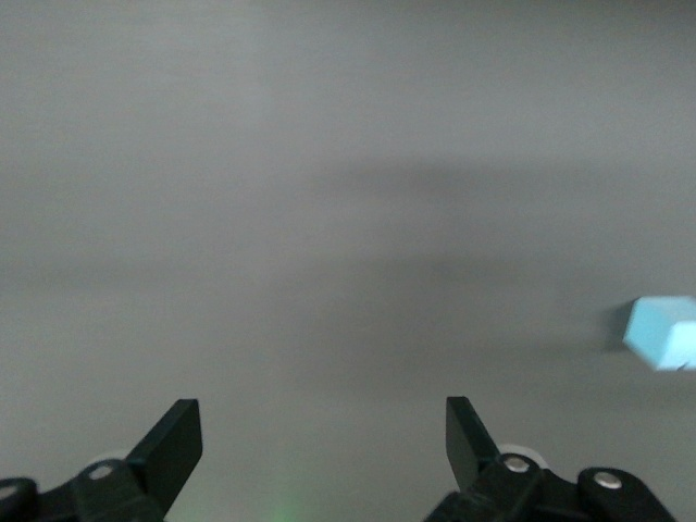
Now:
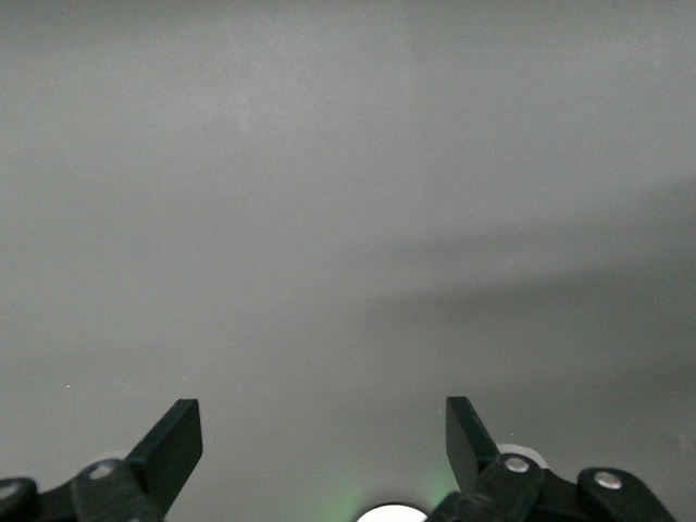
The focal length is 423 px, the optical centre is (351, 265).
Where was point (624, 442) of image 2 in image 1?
hidden
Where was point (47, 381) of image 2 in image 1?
out of view
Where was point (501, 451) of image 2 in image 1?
on the gripper
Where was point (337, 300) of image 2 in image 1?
[159, 347]
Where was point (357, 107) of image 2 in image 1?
[185, 127]
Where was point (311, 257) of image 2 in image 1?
[127, 296]
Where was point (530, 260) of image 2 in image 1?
[384, 329]
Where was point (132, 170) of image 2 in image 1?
out of view
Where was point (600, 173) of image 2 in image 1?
[472, 247]
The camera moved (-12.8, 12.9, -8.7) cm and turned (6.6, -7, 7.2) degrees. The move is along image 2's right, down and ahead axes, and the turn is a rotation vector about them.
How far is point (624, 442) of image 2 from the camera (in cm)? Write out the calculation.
Match in image 1: hidden, so can't triangulate
Depth ~ 63.2 cm
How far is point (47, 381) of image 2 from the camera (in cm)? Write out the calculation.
Match in image 1: out of view, so can't triangulate
Depth ~ 64.3 cm
